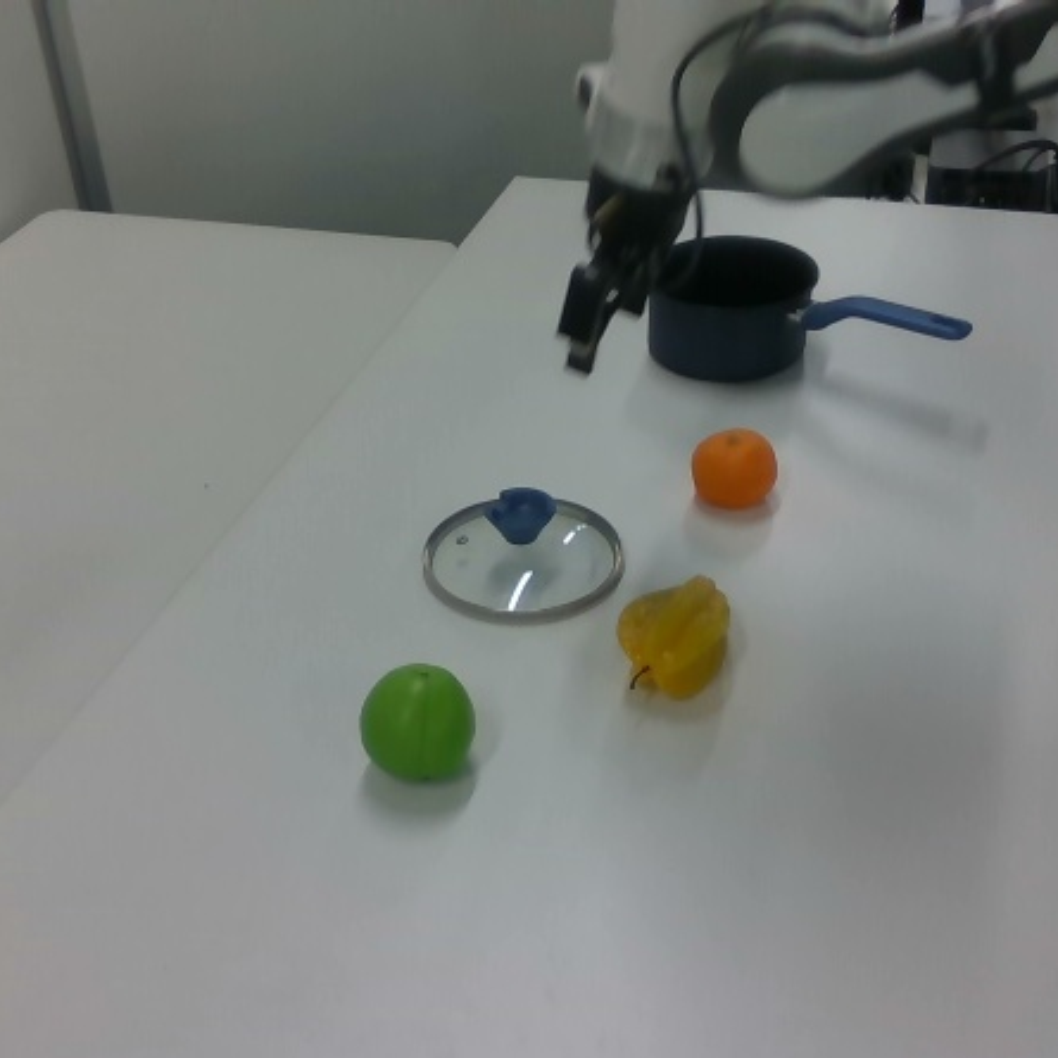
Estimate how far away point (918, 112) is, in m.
0.835
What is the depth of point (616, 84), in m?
0.962
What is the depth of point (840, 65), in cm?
83.1
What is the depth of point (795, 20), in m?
0.871
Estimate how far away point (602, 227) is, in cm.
103.9
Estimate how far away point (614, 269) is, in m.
1.051
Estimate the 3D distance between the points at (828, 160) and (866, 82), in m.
0.048
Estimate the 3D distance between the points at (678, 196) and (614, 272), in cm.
7.2
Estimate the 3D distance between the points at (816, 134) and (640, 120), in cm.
15.1
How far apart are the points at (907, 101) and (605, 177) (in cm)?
24.0
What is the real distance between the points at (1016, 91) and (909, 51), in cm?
6.5
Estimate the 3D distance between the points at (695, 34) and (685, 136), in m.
0.073
